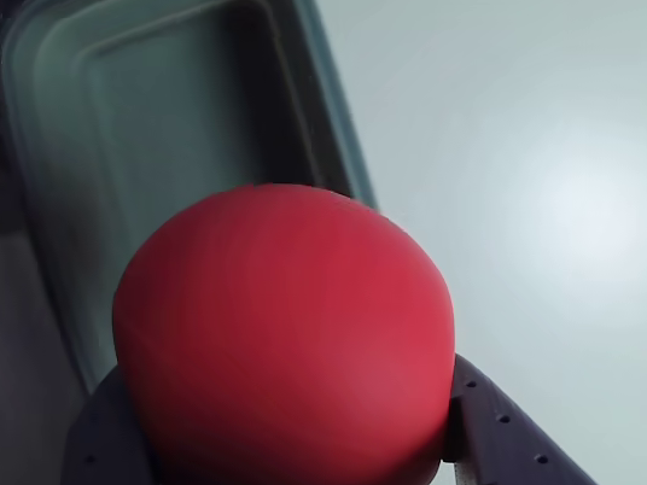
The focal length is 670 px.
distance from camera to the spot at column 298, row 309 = 10.0 cm
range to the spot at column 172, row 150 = 28.6 cm
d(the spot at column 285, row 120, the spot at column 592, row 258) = 15.4 cm
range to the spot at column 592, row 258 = 28.9 cm
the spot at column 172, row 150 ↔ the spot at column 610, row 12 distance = 22.4 cm
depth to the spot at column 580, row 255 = 29.0 cm
